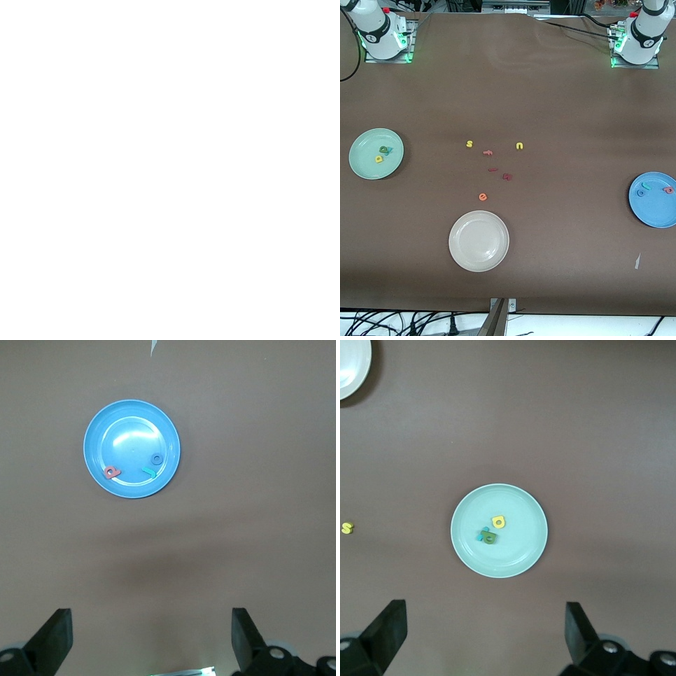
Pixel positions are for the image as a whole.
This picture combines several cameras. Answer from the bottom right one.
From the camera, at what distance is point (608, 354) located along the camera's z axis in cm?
51.8

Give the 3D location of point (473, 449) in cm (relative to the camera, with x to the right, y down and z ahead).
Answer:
(-7.0, -11.8, 55.5)

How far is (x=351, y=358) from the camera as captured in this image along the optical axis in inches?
20.89

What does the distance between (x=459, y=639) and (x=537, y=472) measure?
422mm

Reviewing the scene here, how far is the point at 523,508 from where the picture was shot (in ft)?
1.852

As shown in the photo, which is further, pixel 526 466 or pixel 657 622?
pixel 657 622

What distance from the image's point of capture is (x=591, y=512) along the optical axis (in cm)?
56.6

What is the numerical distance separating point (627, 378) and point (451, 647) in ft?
2.266

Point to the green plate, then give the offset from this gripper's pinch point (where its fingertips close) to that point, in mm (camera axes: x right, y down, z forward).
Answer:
(519, 546), offset (35, 21, 415)

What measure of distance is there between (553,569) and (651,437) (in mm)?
335

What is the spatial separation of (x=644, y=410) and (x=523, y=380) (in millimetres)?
244

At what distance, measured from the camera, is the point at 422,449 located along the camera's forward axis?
559 millimetres

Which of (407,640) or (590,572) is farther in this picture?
(407,640)

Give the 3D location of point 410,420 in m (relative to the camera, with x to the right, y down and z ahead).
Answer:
(-0.200, -0.178, 0.551)

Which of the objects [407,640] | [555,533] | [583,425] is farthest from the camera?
[407,640]

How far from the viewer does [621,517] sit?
565mm

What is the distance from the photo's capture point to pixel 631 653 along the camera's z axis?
4.13 inches

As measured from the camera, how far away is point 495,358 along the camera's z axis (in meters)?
0.527
